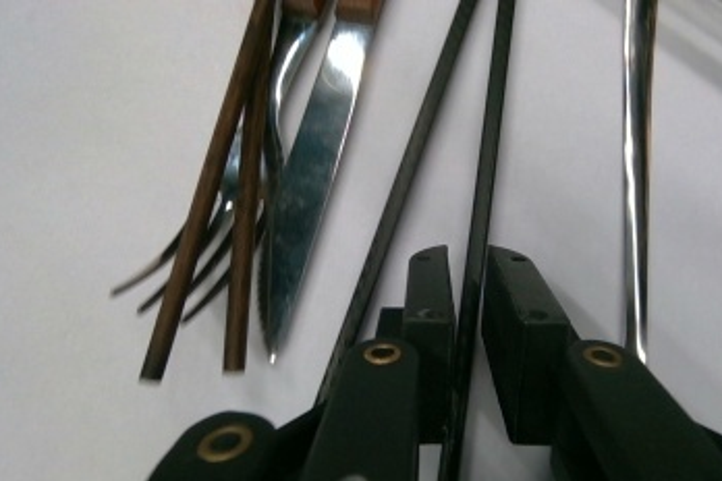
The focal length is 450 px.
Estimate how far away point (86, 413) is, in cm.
11.0
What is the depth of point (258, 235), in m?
0.13
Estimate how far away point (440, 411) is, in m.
0.07
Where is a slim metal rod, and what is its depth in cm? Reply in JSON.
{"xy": [484, 195], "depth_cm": 12.7}
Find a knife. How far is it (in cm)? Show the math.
Location: (312, 162)
Edges: (284, 168), (330, 182)
Size in the image = √((330 - 284)² + (182 - 168)²) = 48 px
Physical size ≈ 1.4 cm
Depth = focal length · physical size / size in the image = 450 · 1.4 / 48 = 13.1 cm
